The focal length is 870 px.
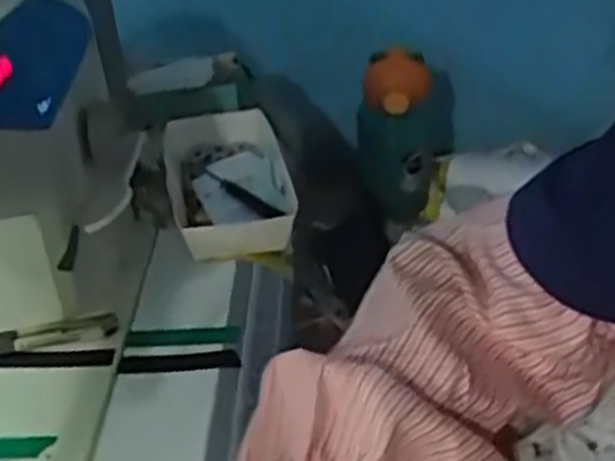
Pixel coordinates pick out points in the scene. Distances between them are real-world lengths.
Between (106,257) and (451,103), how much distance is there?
496 mm

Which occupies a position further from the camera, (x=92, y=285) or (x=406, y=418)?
(x=92, y=285)

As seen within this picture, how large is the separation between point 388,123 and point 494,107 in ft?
0.634

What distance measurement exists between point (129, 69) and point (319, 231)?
1.118 feet

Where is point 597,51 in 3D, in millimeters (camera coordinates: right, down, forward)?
(390, -241, 1177)

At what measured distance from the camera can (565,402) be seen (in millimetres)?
416

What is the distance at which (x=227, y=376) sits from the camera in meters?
0.568

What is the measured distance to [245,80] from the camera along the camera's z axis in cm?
95.9

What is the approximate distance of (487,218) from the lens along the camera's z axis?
42.8cm

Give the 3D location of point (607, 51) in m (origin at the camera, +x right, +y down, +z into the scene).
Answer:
(0.406, -0.242, 1.186)

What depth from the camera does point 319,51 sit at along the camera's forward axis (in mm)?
1055

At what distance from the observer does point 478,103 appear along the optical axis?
106.3 cm

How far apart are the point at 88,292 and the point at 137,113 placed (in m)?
0.165

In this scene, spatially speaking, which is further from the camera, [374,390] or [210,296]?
[210,296]

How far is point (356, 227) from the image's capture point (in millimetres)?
1002

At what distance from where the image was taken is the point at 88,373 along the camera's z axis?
587mm

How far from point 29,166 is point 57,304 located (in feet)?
0.577

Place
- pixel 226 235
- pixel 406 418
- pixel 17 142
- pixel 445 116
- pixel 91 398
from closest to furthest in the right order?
pixel 406 418 < pixel 17 142 < pixel 91 398 < pixel 226 235 < pixel 445 116

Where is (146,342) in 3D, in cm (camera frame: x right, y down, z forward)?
(-11.1, 7.8, 60.2)

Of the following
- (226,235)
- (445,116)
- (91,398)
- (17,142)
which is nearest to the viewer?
(17,142)

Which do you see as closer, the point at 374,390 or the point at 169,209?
the point at 374,390

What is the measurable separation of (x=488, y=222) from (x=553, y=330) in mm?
64

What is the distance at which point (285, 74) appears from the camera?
1.026 m
